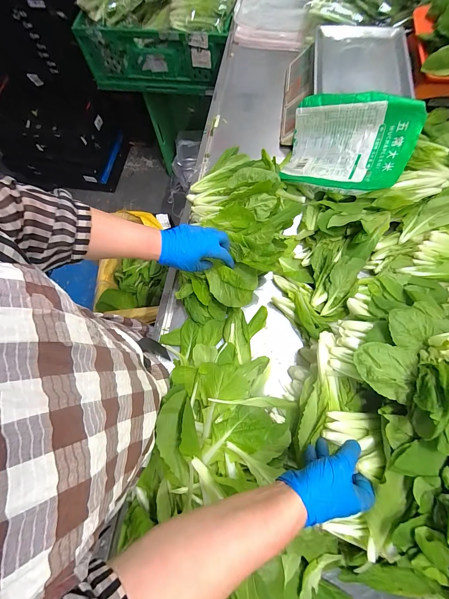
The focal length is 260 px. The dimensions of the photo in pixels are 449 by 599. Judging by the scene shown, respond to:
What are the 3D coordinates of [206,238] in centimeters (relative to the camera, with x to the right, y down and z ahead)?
(-3.4, -11.4, 49.4)

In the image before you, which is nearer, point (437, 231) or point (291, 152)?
point (437, 231)

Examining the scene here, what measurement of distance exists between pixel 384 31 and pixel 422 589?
47.81 inches

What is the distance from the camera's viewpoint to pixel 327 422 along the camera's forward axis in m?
0.413

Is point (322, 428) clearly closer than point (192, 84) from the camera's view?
Yes

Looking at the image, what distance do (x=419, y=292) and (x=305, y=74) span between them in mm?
686

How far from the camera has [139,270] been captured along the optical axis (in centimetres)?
102.1

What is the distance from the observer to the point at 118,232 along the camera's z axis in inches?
16.62

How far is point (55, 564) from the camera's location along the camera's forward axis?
0.600ft

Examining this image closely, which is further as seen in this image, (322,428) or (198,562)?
(322,428)

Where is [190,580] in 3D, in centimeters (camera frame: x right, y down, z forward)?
(-3.2, 26.5, 24.9)

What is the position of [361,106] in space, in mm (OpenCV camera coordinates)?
(318, -445, 609)

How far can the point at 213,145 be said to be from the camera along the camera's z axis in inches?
33.26

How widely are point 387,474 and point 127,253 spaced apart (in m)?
0.495

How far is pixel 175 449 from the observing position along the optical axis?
1.426ft

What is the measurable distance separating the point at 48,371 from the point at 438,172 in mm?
803

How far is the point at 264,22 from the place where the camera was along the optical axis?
909 millimetres

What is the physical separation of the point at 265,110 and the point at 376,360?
123.4 centimetres

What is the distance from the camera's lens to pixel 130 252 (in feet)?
1.452

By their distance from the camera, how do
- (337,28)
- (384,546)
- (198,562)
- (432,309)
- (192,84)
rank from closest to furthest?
(198,562), (384,546), (432,309), (337,28), (192,84)

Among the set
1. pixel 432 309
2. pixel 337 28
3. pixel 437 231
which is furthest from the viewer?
pixel 337 28

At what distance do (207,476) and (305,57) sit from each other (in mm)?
1083

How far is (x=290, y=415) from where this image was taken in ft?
1.566
